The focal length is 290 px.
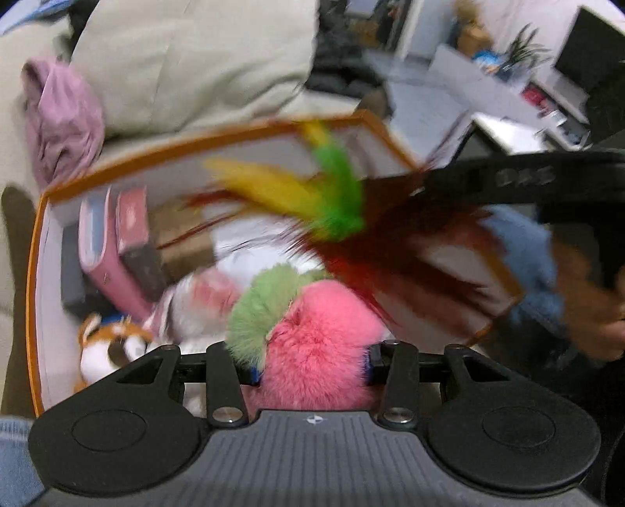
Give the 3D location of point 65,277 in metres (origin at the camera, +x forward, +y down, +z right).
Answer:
(0.139, 0.009, -0.163)

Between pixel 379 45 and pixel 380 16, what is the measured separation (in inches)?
15.10

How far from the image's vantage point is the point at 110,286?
14.5cm

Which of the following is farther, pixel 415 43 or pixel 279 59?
pixel 415 43

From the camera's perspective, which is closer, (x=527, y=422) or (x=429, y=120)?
(x=527, y=422)

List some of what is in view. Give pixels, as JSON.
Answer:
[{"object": "pink plush toy", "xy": [316, 351]}]

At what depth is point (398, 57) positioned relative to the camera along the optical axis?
81.83 inches

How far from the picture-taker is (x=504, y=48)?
1467mm

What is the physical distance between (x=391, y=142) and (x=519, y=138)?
0.702 meters

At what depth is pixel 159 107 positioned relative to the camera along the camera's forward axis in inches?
11.59

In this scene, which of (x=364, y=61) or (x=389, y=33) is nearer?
(x=364, y=61)

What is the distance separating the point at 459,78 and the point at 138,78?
8.067ft

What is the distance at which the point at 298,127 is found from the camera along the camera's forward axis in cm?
20.8

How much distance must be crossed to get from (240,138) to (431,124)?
1.531 meters

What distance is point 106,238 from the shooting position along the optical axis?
0.135 m

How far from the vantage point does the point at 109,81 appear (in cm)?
25.4

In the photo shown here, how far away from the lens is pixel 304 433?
0.183 ft

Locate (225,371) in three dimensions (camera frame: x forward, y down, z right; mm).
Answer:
(79, 32, -26)
